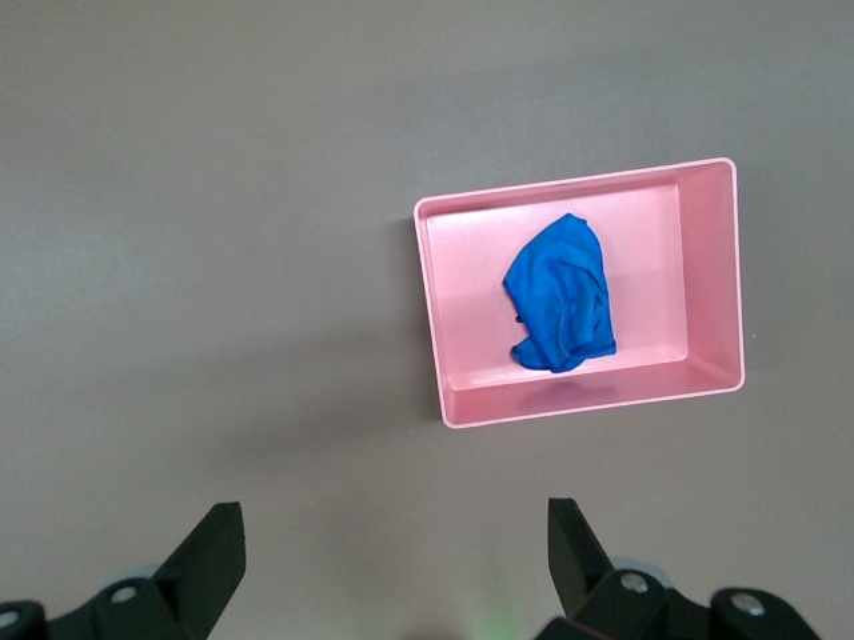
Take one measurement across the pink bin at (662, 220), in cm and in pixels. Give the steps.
Actual size: about 33.1 cm
Edges: (430, 314), (738, 273)
Size in pixels = sqrt((738 - 430)^2 + (314 - 273)^2) = 311 px
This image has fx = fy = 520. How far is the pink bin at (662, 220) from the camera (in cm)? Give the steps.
Depth = focal length * actual size / size in pixels = 520 * 33.1 / 311 = 55.3 cm
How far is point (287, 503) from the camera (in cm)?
66.4
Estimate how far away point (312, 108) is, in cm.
58.6
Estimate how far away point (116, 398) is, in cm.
64.1
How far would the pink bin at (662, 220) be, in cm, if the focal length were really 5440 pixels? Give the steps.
Depth = focal length * actual size / size in pixels = 5440 * 33.1 / 311 = 579.0 cm
